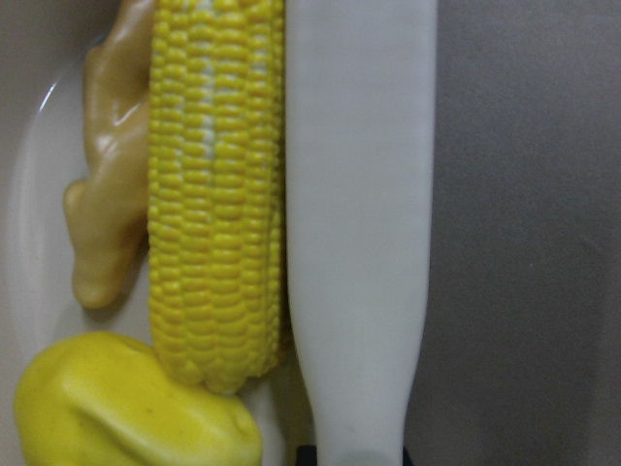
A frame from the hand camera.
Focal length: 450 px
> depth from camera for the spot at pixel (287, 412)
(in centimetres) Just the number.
18.1
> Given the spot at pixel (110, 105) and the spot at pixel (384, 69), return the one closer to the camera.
spot at pixel (384, 69)
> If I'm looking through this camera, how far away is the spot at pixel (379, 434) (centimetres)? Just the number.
11.6
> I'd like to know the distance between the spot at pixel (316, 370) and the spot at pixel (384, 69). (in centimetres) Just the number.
7.9
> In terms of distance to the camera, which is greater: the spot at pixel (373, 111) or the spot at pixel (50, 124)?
spot at pixel (50, 124)
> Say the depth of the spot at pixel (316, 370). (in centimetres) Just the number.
11.9
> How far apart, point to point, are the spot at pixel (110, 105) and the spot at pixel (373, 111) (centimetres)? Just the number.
10.6
